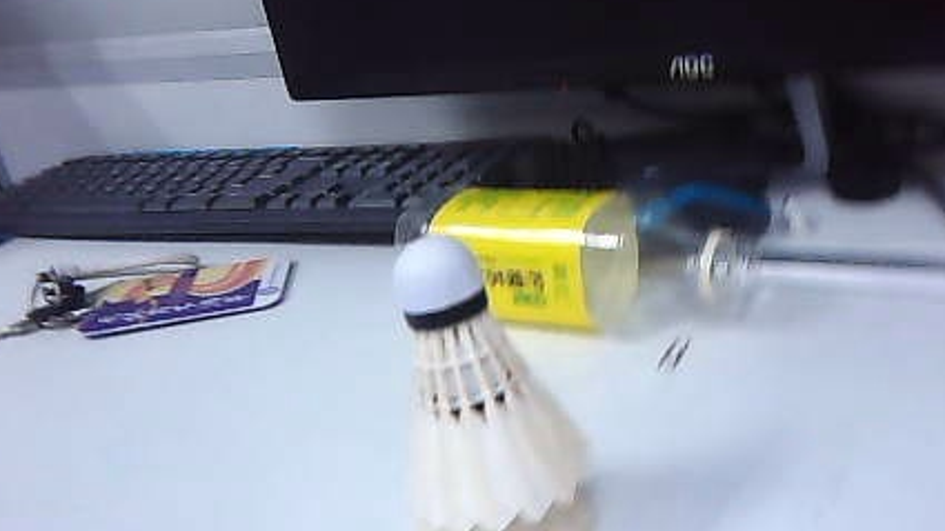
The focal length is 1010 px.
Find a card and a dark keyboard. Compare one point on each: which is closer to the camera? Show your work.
Card: at (205, 292), depth: about 58.2 cm
Dark keyboard: at (294, 192), depth: about 64.8 cm
Comparison: 58.2 < 64.8
Closer to the camera: card
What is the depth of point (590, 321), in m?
0.459
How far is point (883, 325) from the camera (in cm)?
43.8
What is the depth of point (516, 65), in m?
0.554
